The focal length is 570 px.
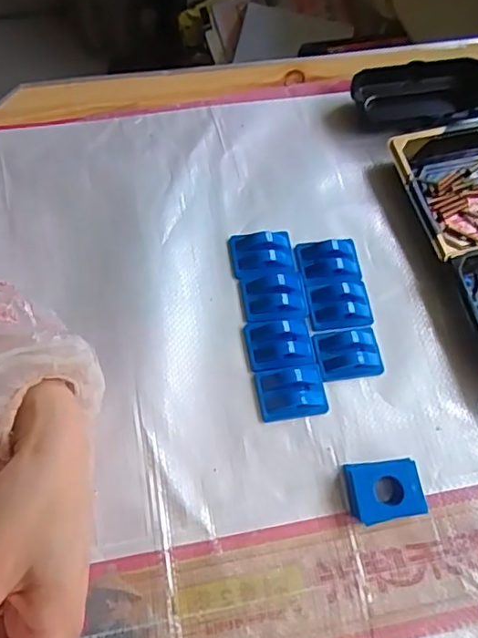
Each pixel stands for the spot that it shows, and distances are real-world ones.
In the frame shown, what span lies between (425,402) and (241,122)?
0.260 metres

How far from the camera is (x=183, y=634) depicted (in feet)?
1.037

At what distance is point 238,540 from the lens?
0.341 meters

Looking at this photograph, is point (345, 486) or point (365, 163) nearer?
point (345, 486)

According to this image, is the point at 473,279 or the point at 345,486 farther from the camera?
the point at 473,279

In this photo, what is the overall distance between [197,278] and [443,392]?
0.186m

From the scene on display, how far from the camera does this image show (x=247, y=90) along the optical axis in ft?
1.585

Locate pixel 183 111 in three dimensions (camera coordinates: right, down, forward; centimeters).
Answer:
(-4.5, -17.0, 46.6)

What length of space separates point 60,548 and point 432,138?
1.308 ft

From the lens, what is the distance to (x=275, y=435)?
37.1 cm

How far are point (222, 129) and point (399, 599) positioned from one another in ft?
1.168

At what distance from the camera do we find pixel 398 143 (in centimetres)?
45.3

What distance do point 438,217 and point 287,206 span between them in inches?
4.65

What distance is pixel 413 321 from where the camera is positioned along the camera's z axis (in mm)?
415

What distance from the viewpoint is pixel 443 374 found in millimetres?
401

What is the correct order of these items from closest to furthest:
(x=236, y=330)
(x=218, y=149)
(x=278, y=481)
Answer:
(x=278, y=481), (x=236, y=330), (x=218, y=149)

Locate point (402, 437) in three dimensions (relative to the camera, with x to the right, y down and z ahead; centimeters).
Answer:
(10.6, 7.8, 37.8)

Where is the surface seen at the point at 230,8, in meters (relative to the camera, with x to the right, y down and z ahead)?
(-0.018, -0.625, 1.152)

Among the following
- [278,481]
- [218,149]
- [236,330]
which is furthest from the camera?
[218,149]

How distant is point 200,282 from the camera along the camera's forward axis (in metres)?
0.404

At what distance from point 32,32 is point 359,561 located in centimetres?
167.8

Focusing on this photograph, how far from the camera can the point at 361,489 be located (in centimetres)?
35.2
